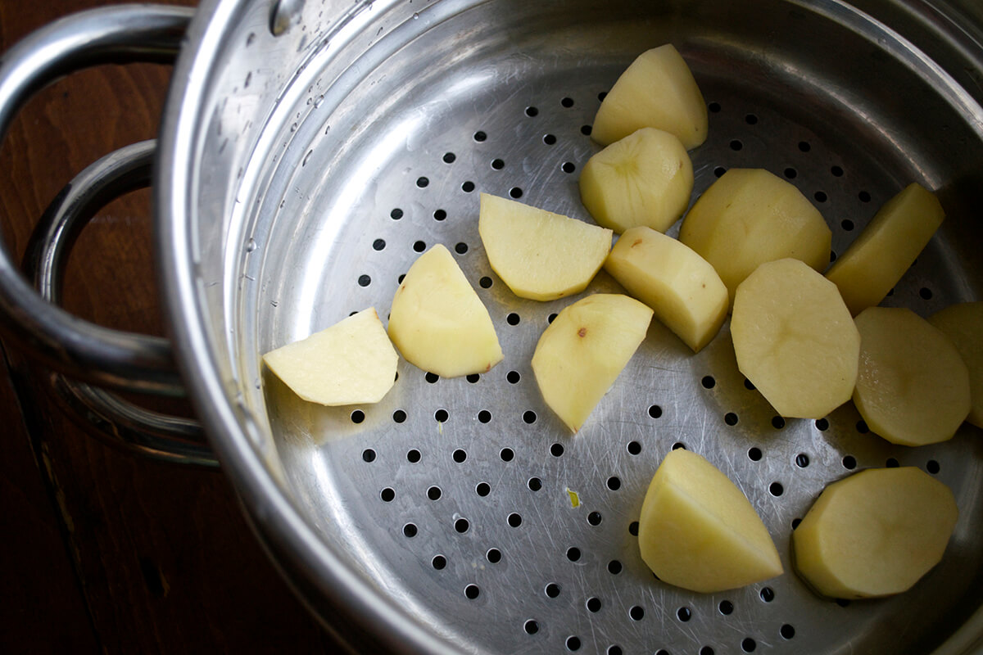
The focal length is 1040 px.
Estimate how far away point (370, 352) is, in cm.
37.9
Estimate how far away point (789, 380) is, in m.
0.376
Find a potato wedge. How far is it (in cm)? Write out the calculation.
Pixel: (703, 528)
Opposite edges: (653, 476), (752, 582)
Size in pixels = √((752 - 653)² + (582 - 476)²) = 145 px
Physical size ≈ 5.0 cm
Distance = focal length · physical size / size in pixels = 1040 · 5.0 / 145 = 35.9 cm
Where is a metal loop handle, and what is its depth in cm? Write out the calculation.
Pixel: (48, 285)
Opposite edges: (78, 176), (139, 453)
Size in pixels = √((139 - 78)² + (453 - 176)²) = 284 px
Physical size ≈ 9.0 cm
Distance = focal length · physical size / size in pixels = 1040 · 9.0 / 284 = 33.0 cm
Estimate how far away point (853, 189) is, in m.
0.425
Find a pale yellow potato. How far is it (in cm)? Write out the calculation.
Pixel: (875, 533)
Opposite edges: (796, 569), (953, 498)
Size in pixels = √((953 - 796)² + (569 - 498)²) = 172 px
Physical size ≈ 6.1 cm
Distance = focal length · physical size / size in pixels = 1040 · 6.1 / 172 = 36.9 cm
